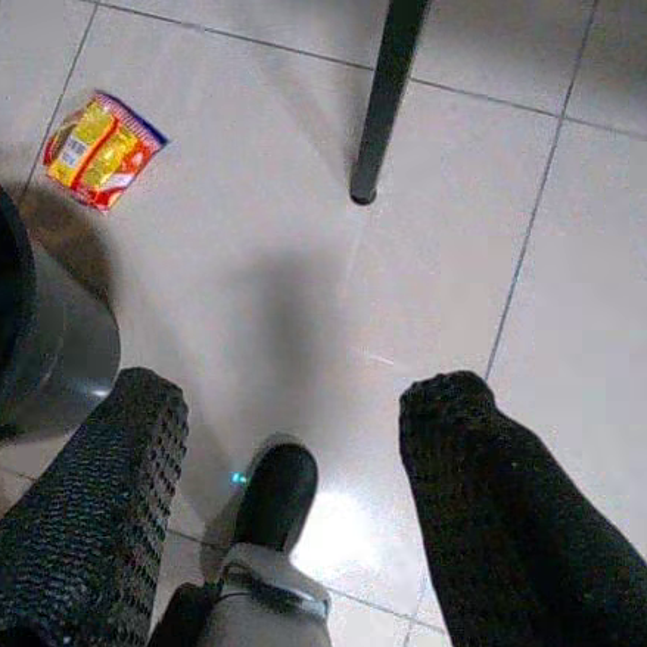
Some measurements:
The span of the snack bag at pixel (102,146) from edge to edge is 107 mm.
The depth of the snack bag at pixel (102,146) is 674 mm.
